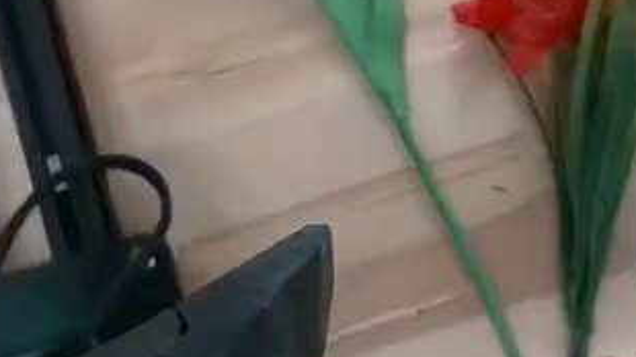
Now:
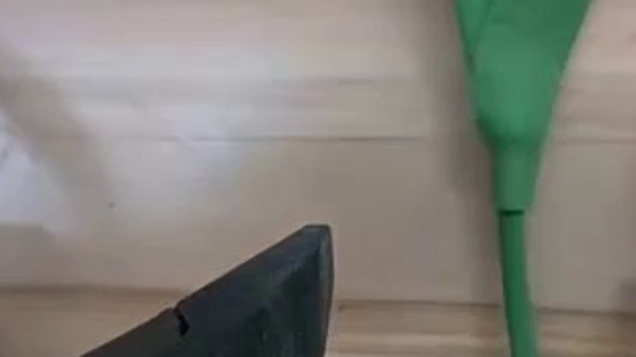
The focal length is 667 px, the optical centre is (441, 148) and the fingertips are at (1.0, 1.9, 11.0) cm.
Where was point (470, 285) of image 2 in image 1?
[397, 162]
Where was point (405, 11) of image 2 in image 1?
[334, 61]
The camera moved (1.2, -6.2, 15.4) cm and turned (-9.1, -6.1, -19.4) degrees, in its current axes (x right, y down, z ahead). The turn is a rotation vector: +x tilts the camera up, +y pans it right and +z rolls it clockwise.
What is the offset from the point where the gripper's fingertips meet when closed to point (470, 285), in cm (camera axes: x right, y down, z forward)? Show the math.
Match in image 1: (397, 162)
Lens distortion: small
With the camera's turn undone = (397, 162) rotated by (9.1, 6.1, 19.4) degrees = (483, 54)
Parallax in y = 54 − 285 = -231 px
Pixels from centre = 54 − 148 = -94 px
Depth = (focal length × move down − pixels from centre × move ahead) / parallax = (667 × (-6.2) − (-94) × 15.4) / (-231) = (-4135.4 − (-1447.6)) / (-231) = -2687.8 / (-231) = 11.6 cm
Right of the camera = (x − centre x) × depth / focal length = (470 − 441) × 11.6 / 667 = 0.5 cm
Down from the camera = (y − centre y) × depth / focal length = (285 − 148) × 11.6 / 667 = 2.4 cm
Offset = (right, down, depth) − fingertips = (0.5, 2.4, 11.6) − (1.0, 1.9, 11.0) = (-0.5, 0.5, 0.6) cm
Between the fingers? yes
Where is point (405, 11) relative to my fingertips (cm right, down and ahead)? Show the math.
Match in image 1: (334, 61)
Lens distortion: small
With the camera's turn undone = (334, 61) rotated by (9.1, 6.1, 19.4) degrees = (456, -67)
Parallax in y = -67 − 11 = -78 px
Pixels from centre = -67 − 148 = -215 px
Depth = (focal length × move down − pixels from centre × move ahead) / parallax = (667 × (-6.2) − (-215) × 15.4) / (-78) = (-4135.4 − (-3311)) / (-78) = -824.4 / (-78) = 10.6 cm
Right of the camera = (x − centre x) × depth / focal length = (405 − 441) × 10.6 / 667 = -0.6 cm
Down from the camera = (y − centre y) × depth / focal length = (11 − 148) × 10.6 / 667 = -2.2 cm
Offset = (right, down, depth) − fingertips = (-0.6, -2.2, 10.6) − (1.0, 1.9, 11.0) = (-1.6, -4.1, -0.4) cm
Between the fingers? no
